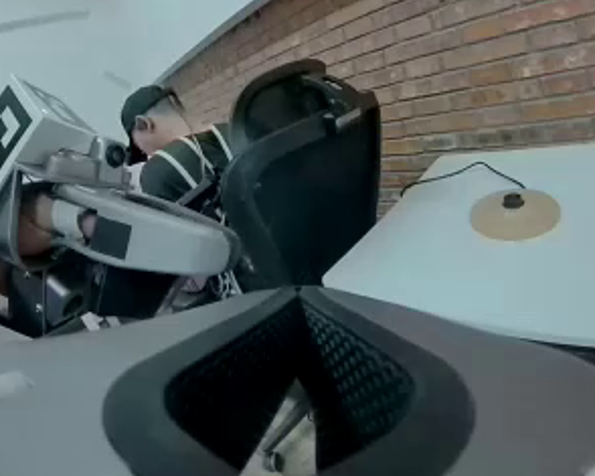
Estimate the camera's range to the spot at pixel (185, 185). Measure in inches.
26.7 inches
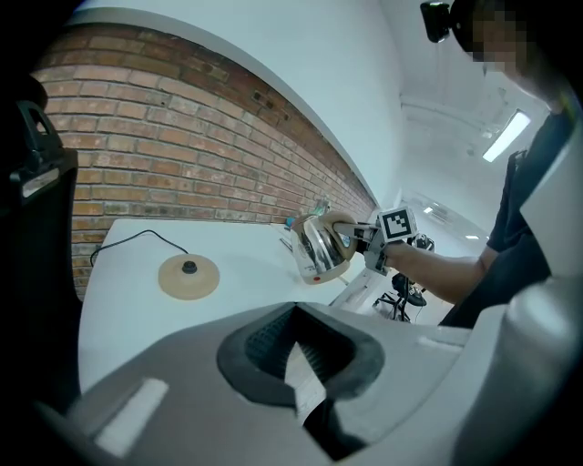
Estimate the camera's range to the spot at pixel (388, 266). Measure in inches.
11.5 inches
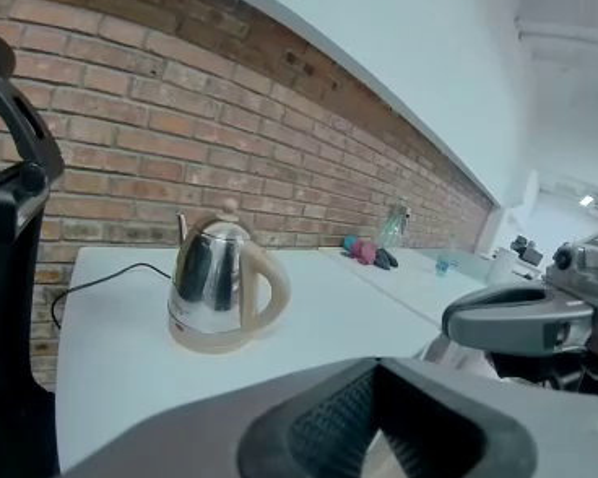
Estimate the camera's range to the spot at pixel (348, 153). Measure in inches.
37.6 inches
